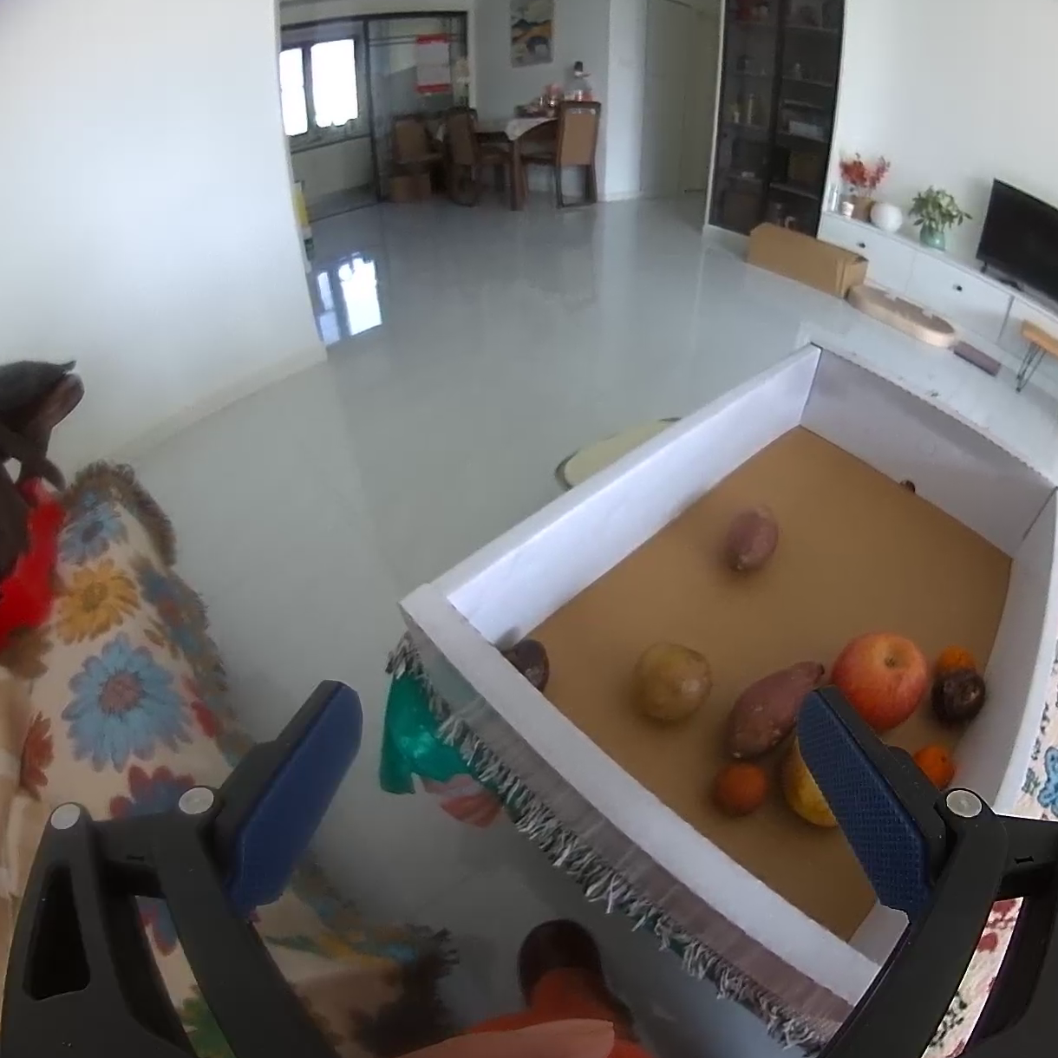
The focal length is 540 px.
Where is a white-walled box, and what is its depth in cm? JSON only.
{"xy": [618, 499], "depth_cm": 34.5}
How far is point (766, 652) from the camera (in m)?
0.353
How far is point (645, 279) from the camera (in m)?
2.375
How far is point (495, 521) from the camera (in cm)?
122.7
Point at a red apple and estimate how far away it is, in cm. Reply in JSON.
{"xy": [880, 677], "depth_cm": 28.1}
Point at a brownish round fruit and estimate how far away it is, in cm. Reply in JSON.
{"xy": [672, 682], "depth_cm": 29.9}
